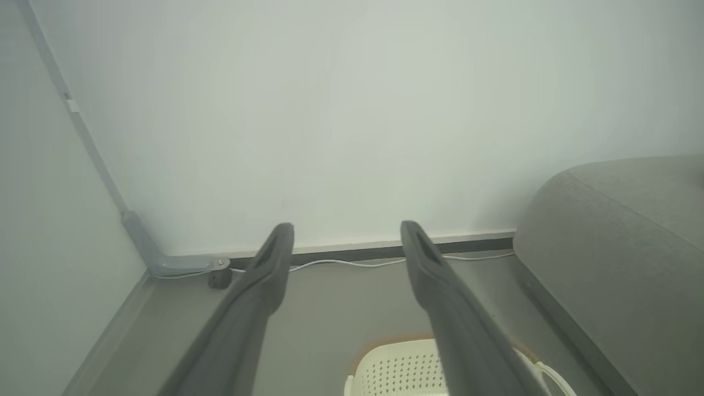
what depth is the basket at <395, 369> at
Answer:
0.465m
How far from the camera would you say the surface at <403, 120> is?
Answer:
0.608m
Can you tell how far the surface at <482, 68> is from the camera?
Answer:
0.559m
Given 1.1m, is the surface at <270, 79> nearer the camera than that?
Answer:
Yep
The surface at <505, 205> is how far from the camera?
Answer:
0.771m
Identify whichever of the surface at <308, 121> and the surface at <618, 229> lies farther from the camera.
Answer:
The surface at <308, 121>
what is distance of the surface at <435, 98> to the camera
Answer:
0.586m
